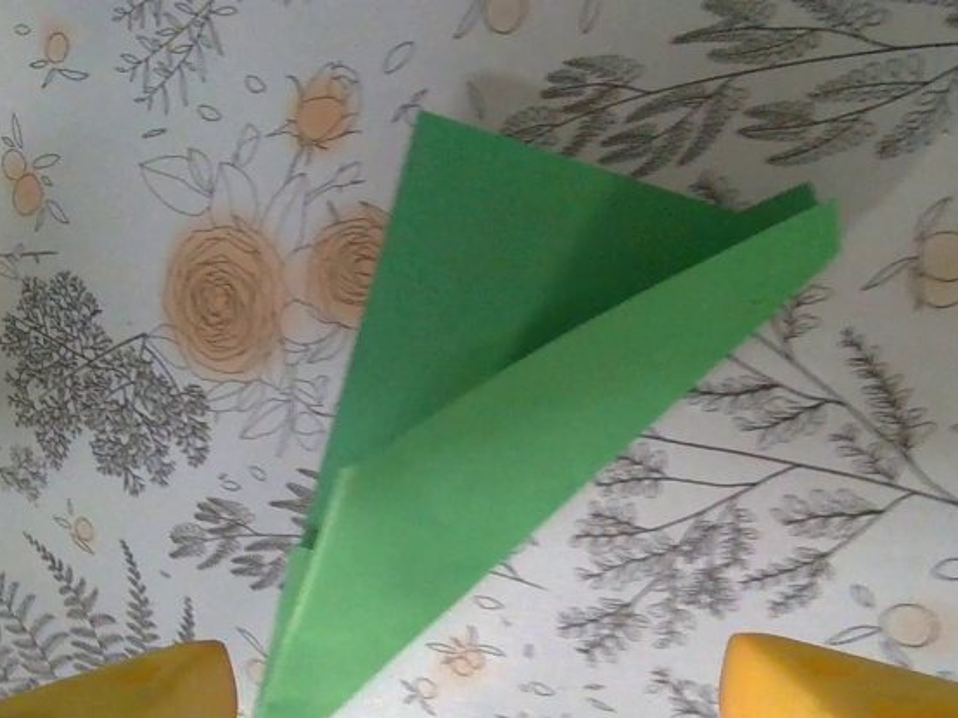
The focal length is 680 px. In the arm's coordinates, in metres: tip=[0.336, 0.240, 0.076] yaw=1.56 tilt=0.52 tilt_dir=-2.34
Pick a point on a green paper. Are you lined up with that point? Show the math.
Green paper: at (555, 298)
Where the gripper would land: (582, 548)
Gap right in the image ≈ -0.004 m
Gap up in the image ≈ 0.055 m
Image right, in the arm's axes = (cos(yaw), sin(yaw)) = (cos(1.56), sin(1.56)) = (0.011, 1.000)
Image up, in the arm's axes = (-sin(yaw), cos(yaw)) = (-1.000, 0.011)
Move = gap right × image right + gap up × image up = -0.004 × (0.011, 1.000) + 0.055 × (-1.000, 0.011) = (-0.055, -0.003) m
Goal = tip + move = (0.336, 0.240) + (-0.055, -0.003) = (0.281, 0.237) m
Length of the move = √((-0.055)² + (-0.003)²) = 0.055 m
Lined up (within 0.02 m)? 0.055 ≥ 0.02, so no
